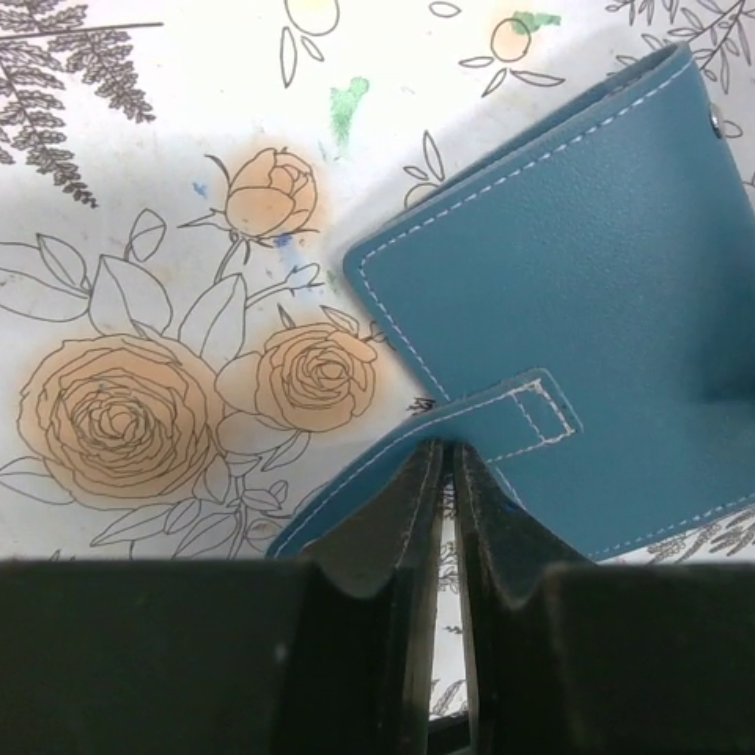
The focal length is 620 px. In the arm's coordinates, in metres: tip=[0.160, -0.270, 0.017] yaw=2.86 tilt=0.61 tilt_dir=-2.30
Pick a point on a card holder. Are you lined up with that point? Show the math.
Card holder: pixel (582, 302)
Where the gripper would land if lowered straight down: (446, 457)
Error right in the image: about 0.025 m
Error up in the image: about 0.040 m
Image right, in the arm's axes = (cos(yaw), sin(yaw)) = (cos(2.86), sin(2.86)) = (-0.961, 0.278)
Image up, in the arm's axes = (-sin(yaw), cos(yaw)) = (-0.278, -0.961)
Move = error right * image right + error up * image up = 0.025 * (-0.961, 0.278) + 0.040 * (-0.278, -0.961) = (-0.035, -0.031) m
Target = tip + move = (0.160, -0.270) + (-0.035, -0.031) = (0.125, -0.301) m
Length of the move = sqrt((-0.035)^2 + (-0.031)^2) = 0.047 m
Lined up (within 0.02 m)? 0.047 >= 0.02, so no
